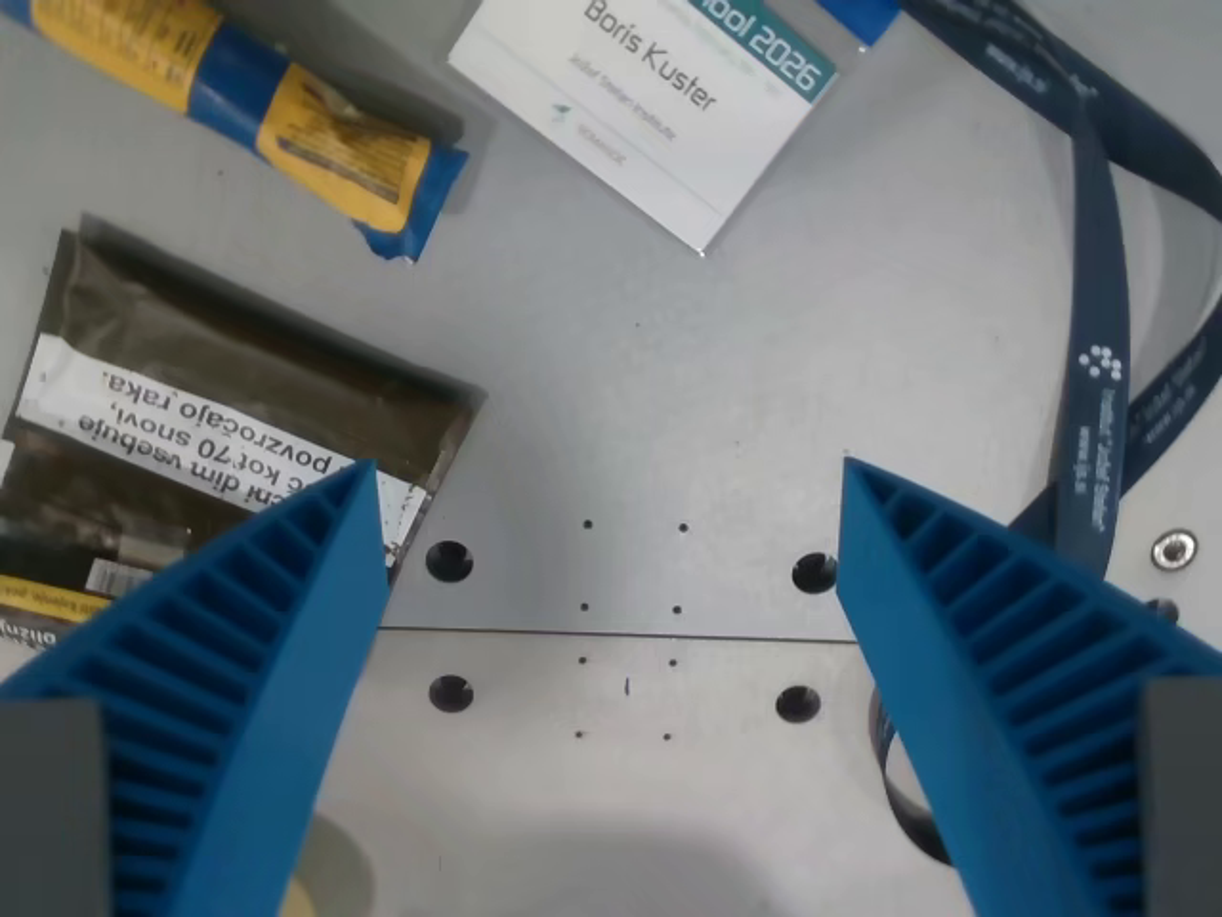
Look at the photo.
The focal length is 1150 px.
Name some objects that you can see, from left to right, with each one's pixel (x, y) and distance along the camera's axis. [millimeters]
- yellow and blue tube: [394, 182], 352 mm
- white name badge: [676, 106], 370 mm
- dark blue lanyard: [1106, 442], 408 mm
- metal screw: [1173, 551], 440 mm

